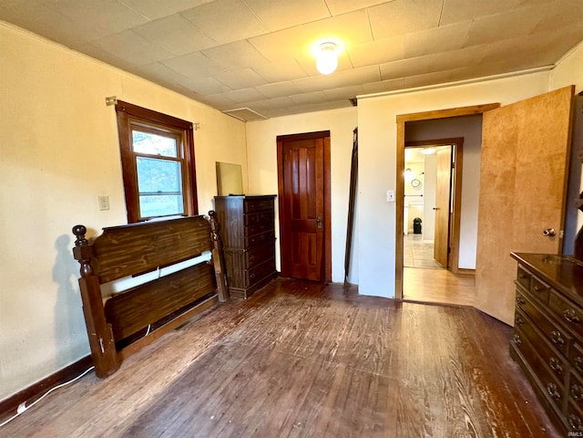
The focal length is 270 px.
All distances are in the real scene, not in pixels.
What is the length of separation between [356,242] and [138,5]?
315cm

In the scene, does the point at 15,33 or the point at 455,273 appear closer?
the point at 15,33

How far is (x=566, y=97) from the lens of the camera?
2.03 meters

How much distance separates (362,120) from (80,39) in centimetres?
263

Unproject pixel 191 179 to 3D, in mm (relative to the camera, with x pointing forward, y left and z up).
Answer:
(3053, 1148, 456)

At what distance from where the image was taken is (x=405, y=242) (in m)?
6.86

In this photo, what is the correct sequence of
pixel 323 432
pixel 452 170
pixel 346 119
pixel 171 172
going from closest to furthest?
1. pixel 323 432
2. pixel 171 172
3. pixel 346 119
4. pixel 452 170

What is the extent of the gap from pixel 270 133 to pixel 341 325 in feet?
9.21

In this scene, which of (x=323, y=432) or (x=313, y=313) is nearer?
(x=323, y=432)

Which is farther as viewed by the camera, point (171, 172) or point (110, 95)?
point (171, 172)

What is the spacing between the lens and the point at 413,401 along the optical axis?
5.32 ft

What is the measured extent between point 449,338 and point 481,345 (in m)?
0.23

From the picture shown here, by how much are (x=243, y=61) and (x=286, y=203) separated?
81.8 inches

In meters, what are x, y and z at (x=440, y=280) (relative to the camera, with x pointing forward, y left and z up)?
(3.82, -2.14, -0.88)

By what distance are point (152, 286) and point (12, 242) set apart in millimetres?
1039

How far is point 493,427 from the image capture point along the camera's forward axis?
1.43 meters

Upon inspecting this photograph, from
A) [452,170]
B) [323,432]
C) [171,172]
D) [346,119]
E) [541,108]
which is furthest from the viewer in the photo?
[452,170]

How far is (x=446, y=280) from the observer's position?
3.81m

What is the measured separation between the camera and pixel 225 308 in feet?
10.00

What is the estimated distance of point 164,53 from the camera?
2055mm

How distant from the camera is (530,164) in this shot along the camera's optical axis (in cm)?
225

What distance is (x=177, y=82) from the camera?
8.55 ft

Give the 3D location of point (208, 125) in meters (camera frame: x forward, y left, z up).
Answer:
(3.33, 1.05, 1.17)
